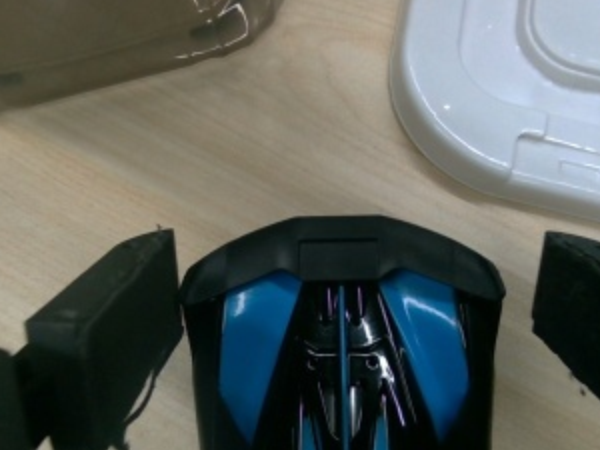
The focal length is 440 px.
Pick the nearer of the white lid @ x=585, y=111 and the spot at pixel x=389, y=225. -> The spot at pixel x=389, y=225 sits closer.
